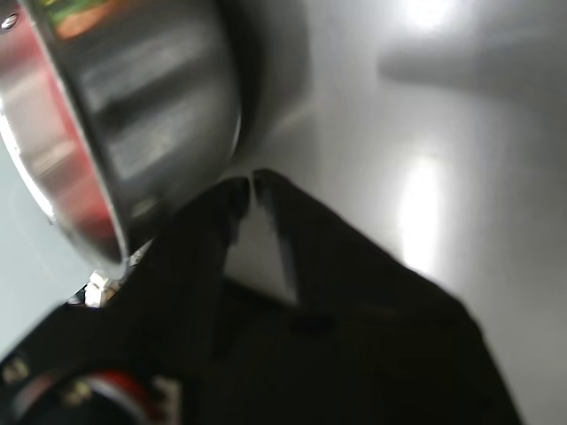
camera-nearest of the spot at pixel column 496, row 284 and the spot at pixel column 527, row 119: spot at pixel column 527, row 119
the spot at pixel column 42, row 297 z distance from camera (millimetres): 543
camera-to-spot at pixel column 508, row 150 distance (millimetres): 131
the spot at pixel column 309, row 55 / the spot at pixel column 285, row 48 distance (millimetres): 14
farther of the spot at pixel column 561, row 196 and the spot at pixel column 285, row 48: spot at pixel column 285, row 48
